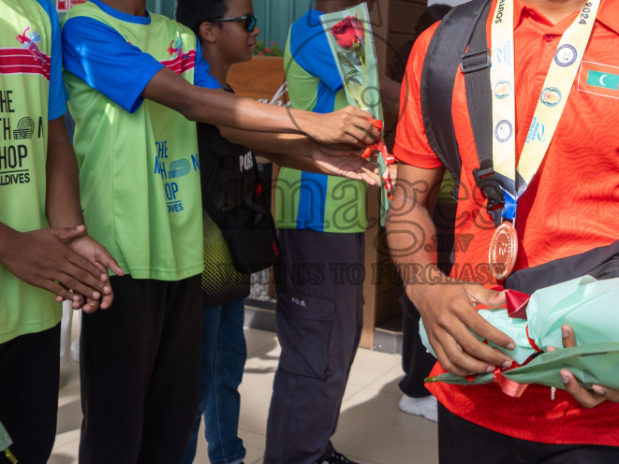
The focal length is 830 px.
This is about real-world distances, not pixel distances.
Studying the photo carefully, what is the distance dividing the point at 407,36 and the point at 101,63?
287cm

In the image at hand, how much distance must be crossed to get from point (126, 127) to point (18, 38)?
47cm

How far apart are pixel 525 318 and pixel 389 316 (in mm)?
3907

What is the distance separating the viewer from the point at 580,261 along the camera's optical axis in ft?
5.11

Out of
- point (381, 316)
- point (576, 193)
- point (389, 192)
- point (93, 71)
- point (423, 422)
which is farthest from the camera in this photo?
point (381, 316)

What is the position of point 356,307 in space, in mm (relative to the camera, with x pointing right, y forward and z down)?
(194, 3411, 297)

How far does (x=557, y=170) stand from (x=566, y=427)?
0.48 metres

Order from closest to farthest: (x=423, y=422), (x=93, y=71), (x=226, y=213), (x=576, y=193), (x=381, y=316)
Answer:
1. (x=576, y=193)
2. (x=93, y=71)
3. (x=226, y=213)
4. (x=423, y=422)
5. (x=381, y=316)

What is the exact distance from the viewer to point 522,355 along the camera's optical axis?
147 centimetres

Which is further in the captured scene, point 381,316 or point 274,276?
point 381,316

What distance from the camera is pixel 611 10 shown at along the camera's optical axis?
5.20 ft

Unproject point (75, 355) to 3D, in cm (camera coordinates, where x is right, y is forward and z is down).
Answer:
(-135, 505, 70)

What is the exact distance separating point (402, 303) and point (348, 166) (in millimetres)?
2205

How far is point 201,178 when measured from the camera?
2.94 metres

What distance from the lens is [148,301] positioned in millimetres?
2541

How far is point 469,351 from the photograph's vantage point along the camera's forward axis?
1546mm

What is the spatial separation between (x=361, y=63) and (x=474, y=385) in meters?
1.28

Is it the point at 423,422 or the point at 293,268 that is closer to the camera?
the point at 293,268

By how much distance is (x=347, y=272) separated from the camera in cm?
334

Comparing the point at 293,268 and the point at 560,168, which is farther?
the point at 293,268

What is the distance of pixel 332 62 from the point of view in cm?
317

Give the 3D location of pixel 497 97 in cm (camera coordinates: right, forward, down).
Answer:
(38, 162, -27)

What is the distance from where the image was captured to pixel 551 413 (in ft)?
5.25
